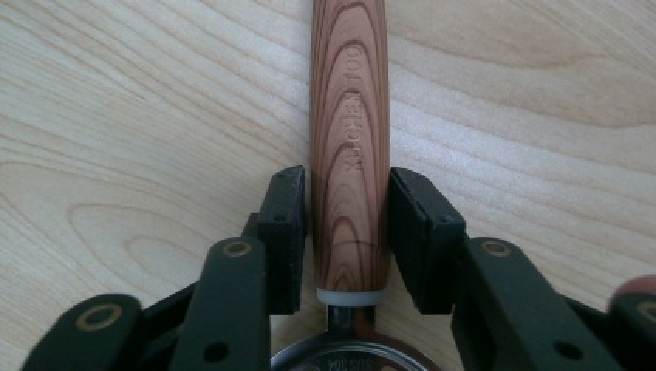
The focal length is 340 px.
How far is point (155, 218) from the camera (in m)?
0.11
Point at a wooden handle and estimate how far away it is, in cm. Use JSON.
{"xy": [348, 115], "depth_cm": 9.2}
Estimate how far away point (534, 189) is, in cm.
11.2
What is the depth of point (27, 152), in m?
0.11
